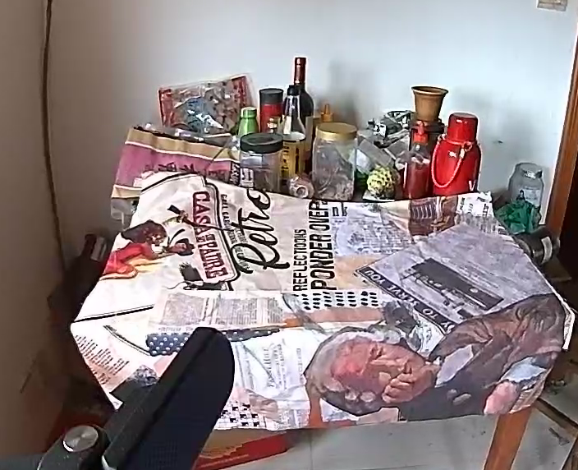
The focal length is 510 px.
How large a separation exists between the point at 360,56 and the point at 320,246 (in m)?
0.599

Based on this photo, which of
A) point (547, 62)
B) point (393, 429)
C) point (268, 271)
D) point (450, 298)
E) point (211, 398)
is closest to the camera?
point (211, 398)

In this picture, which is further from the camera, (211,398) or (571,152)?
(571,152)

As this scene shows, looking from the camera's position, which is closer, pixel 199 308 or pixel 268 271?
pixel 199 308

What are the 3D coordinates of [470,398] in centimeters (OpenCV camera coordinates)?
(28.2, 27.2, 75.7)

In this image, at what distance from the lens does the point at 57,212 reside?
4.724 feet

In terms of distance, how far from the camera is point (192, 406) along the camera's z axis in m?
0.107

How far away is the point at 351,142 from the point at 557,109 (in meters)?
0.696

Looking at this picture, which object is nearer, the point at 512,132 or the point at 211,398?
the point at 211,398

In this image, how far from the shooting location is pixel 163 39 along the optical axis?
1.245 meters

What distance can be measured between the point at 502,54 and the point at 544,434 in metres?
1.129

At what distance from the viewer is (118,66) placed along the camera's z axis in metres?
1.276

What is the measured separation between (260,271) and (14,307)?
780 mm

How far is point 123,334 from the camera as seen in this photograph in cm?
71.1

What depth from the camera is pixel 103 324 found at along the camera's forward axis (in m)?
0.726

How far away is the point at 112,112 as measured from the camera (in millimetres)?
1332

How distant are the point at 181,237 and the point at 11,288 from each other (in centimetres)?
59.5

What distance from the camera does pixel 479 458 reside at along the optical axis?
4.143ft

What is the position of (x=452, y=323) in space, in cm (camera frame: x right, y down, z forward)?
(23.2, 13.1, 69.7)

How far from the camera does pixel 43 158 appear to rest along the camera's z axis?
133.5 centimetres

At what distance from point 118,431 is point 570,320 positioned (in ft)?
2.479

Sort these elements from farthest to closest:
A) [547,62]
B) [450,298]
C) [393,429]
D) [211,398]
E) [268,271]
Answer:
[393,429], [547,62], [268,271], [450,298], [211,398]

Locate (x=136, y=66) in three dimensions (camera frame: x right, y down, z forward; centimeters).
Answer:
(-43.3, -43.5, 127.7)
